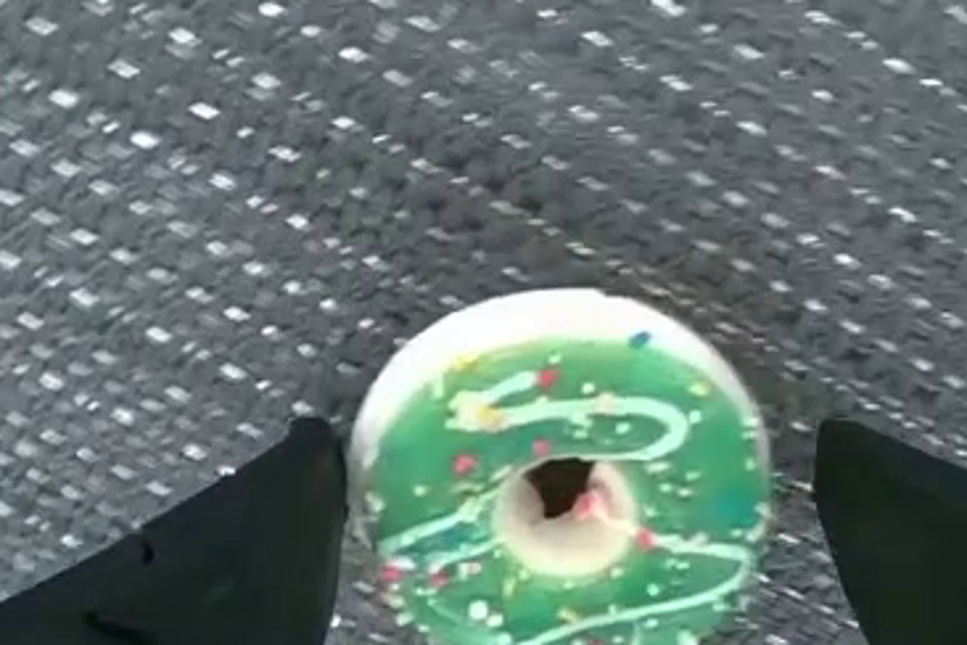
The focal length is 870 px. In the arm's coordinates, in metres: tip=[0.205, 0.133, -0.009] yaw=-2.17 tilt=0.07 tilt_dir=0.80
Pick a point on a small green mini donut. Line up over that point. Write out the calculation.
Small green mini donut: pixel (561, 450)
Spot straight below the gripper: (587, 454)
Offset right in the picture ~ -0.004 m
Offset up in the picture ~ 0.011 m
Picture right, in the arm's axes = (cos(yaw), sin(yaw)) = (cos(-2.17), sin(-2.17)) = (-0.564, -0.826)
Picture up, in the arm's axes = (-sin(yaw), cos(yaw)) = (0.826, -0.564)
Move = offset right * picture right + offset up * picture up = -0.004 * (-0.564, -0.826) + 0.011 * (0.826, -0.564) = (0.011, -0.003) m
Target = tip + move = (0.205, 0.133) + (0.011, -0.003) = (0.216, 0.130) m
Length of the move = sqrt(0.011**2 + (-0.003)**2) = 0.011 m
Lined up to begin with (within 0.02 m)? 0.011 < 0.02, so yes
